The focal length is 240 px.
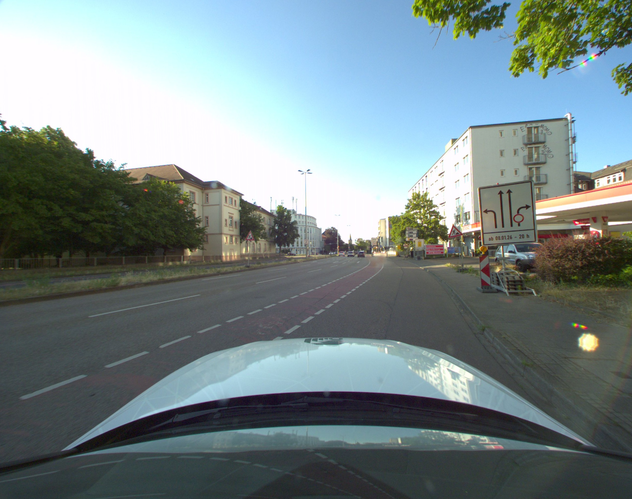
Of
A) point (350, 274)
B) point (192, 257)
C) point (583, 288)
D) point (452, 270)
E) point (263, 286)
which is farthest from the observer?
point (192, 257)

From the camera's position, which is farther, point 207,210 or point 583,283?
point 207,210

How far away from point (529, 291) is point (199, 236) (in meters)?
42.8

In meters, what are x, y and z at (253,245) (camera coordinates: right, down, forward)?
(-17.17, -0.65, 60.56)

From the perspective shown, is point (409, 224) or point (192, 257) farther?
point (409, 224)

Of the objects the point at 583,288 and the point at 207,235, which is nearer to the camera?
the point at 583,288

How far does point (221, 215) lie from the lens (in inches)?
1583

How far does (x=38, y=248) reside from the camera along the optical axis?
780 inches

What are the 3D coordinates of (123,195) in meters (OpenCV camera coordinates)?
(-19.77, -5.21, 23.73)

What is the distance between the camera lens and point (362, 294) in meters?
8.19

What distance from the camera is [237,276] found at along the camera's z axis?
13931mm

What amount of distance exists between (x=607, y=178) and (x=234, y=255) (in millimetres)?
81610

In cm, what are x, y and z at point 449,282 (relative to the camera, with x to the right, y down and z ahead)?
(568, 148, 1041)

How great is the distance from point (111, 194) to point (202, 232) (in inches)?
744

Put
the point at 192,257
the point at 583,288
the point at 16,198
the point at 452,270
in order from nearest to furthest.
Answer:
1. the point at 583,288
2. the point at 452,270
3. the point at 16,198
4. the point at 192,257

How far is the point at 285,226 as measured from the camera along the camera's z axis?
230ft

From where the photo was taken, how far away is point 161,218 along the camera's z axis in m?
27.6

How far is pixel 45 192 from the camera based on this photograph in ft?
64.3

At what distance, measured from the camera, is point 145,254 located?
31.5m

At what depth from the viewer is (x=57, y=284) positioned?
28.1 feet

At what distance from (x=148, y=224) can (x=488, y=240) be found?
28.2 m

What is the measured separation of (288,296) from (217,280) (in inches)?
244

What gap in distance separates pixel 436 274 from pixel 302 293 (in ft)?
30.2
